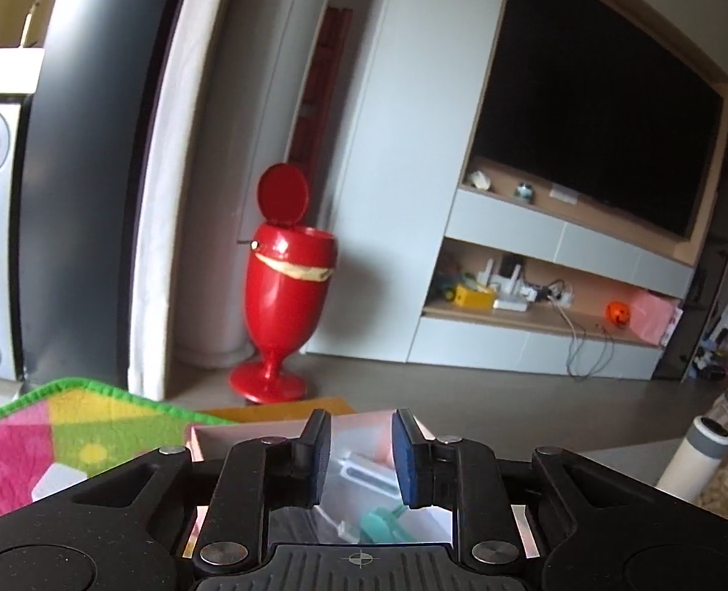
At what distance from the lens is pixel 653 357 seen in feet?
7.890

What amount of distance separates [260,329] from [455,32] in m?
1.278

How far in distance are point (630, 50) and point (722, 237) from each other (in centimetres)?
147.0

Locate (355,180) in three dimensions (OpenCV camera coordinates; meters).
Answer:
(-0.031, -0.416, 1.635)

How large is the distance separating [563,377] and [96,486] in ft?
8.006

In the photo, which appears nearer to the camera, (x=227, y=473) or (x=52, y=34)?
(x=227, y=473)

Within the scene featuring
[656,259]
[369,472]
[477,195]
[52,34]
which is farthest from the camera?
[656,259]

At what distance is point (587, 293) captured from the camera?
2.447 metres

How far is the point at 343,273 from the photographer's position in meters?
1.743

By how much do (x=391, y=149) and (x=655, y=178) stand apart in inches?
60.07

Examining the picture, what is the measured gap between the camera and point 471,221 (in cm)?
181.1

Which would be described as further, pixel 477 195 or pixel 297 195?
pixel 477 195

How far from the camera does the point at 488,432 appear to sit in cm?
159.2

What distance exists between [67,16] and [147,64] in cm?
28.2

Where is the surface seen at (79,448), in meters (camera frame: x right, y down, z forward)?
(-0.249, 0.132, 0.331)

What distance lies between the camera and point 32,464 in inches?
11.53

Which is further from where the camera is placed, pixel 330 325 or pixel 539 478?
pixel 330 325

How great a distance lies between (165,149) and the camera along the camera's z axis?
1.019m

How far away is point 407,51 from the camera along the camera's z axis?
4.937ft

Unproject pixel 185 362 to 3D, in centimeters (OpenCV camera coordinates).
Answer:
(-60.8, 22.6, 147.8)

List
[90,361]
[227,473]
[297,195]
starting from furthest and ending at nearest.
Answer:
[297,195] > [90,361] > [227,473]

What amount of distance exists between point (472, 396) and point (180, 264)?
1232mm

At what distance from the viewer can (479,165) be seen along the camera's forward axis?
5.981 ft
